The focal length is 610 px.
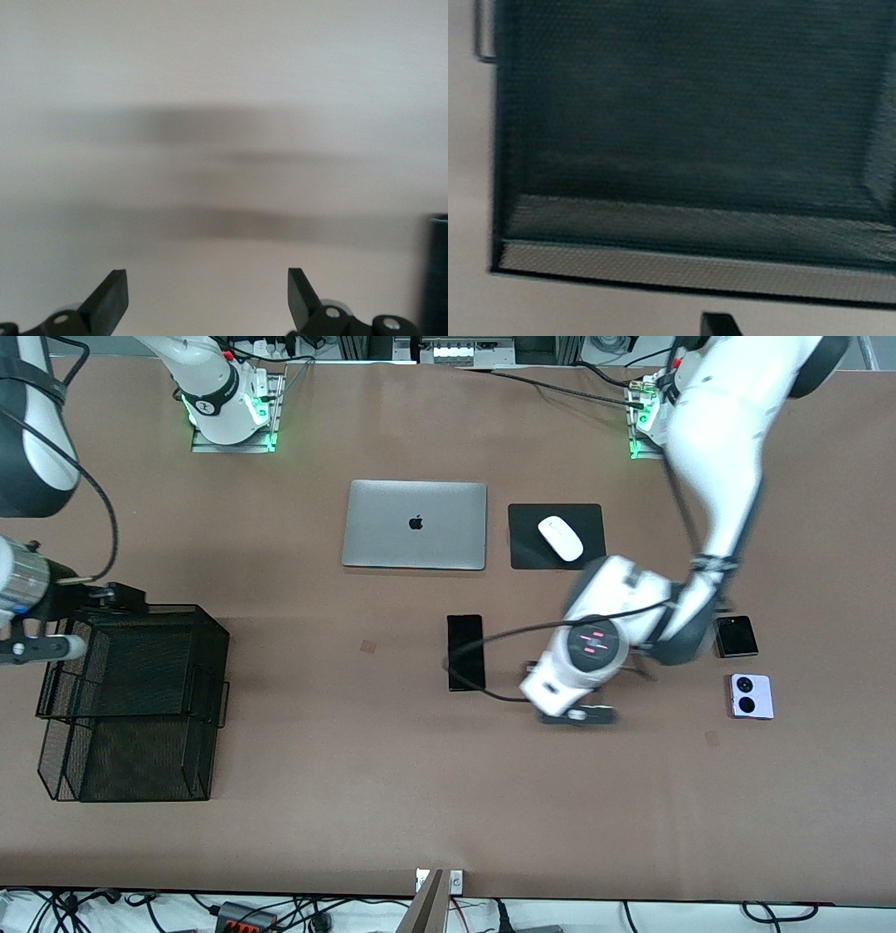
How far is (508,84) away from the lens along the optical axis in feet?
1.046

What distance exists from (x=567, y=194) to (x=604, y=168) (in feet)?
0.118

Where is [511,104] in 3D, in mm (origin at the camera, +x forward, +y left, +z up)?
(328, 88, 34)

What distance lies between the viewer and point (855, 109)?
1.502ft

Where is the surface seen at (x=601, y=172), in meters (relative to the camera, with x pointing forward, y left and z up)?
(0.458, 0.053, -0.003)

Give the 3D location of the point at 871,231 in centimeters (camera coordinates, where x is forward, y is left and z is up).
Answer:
(40.7, -12.0, -3.7)

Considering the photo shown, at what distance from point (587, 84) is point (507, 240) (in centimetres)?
14.7

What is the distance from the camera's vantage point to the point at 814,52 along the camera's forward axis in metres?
0.440

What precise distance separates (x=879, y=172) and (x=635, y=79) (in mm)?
179

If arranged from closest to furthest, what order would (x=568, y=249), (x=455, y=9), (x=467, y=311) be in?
(x=568, y=249)
(x=455, y=9)
(x=467, y=311)

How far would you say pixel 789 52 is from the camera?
438mm

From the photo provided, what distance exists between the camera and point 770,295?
32.6 cm

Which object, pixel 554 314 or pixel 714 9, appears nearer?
pixel 714 9

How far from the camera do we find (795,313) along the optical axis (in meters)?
0.519

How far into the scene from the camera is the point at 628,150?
0.453 metres

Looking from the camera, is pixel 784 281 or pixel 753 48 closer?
pixel 784 281

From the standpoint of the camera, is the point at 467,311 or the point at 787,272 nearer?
the point at 787,272

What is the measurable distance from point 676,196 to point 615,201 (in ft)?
0.148

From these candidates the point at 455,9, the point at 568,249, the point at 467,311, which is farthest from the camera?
the point at 467,311

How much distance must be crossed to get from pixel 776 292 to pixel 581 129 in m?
0.187

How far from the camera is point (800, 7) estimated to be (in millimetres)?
427

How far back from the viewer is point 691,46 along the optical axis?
0.429 m

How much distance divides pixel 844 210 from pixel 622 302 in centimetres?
18.3
